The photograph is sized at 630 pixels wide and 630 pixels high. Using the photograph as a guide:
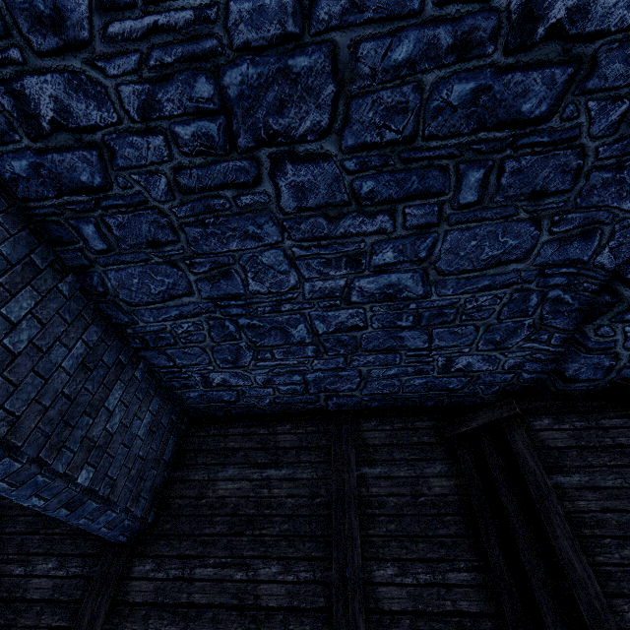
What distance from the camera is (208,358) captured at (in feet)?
14.2

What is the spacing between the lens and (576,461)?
3.73m

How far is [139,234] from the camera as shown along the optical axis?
9.95 ft

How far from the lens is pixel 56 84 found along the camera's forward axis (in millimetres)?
2225

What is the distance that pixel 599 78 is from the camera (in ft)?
6.90

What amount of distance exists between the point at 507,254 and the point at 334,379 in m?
2.67

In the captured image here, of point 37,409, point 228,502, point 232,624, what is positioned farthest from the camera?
point 228,502

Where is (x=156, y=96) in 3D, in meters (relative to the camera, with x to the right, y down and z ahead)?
(-1.14, -1.56, 2.26)

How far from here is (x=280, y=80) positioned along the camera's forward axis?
2166 mm

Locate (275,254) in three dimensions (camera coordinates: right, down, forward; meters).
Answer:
(-0.40, -0.60, 3.14)

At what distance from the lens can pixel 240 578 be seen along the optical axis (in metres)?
3.78

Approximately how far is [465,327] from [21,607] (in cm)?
638

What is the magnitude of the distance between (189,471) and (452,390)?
415cm

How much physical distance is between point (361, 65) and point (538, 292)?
2825mm

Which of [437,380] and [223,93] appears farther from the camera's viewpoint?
[437,380]

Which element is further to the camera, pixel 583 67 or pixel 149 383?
pixel 149 383

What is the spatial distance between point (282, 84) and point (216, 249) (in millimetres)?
1534

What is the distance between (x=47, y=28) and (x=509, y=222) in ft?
12.1

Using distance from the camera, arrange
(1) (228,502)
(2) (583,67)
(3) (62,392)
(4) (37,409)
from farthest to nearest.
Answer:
(1) (228,502)
(3) (62,392)
(4) (37,409)
(2) (583,67)

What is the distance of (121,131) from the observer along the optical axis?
2.42 meters

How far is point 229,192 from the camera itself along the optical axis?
8.93 feet

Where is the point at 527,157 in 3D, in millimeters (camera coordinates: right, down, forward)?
(1651, -1229, 2451)
